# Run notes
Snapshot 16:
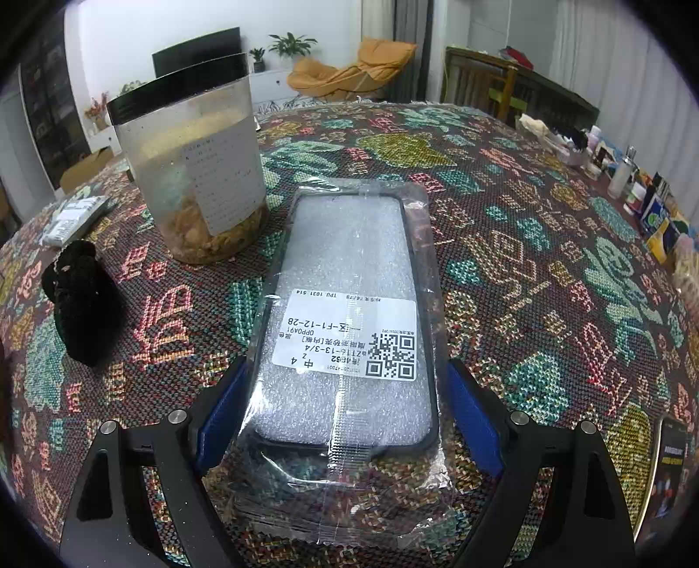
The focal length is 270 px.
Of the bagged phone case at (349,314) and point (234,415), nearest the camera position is point (234,415).
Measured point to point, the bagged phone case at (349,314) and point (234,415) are 7.0cm apart.
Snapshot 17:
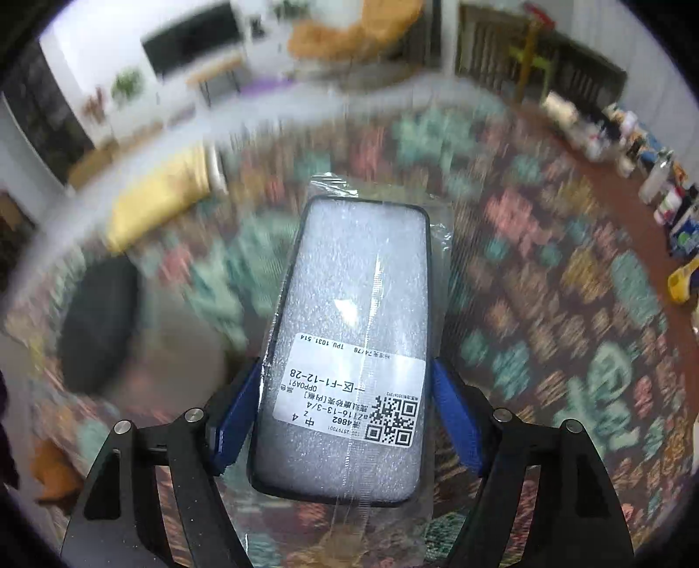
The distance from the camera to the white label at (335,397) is 9.8cm.
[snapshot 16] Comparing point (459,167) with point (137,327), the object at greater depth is point (459,167).
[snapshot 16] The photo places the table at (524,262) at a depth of 16.6cm.
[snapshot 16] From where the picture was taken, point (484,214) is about 19.8cm away.
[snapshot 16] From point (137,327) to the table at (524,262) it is 26.5cm.
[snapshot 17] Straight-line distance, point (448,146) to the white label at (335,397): 33.6cm.
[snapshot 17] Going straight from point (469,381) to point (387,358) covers 11.4cm.
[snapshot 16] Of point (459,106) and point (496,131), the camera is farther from point (459,106).
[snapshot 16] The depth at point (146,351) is 12.1cm.
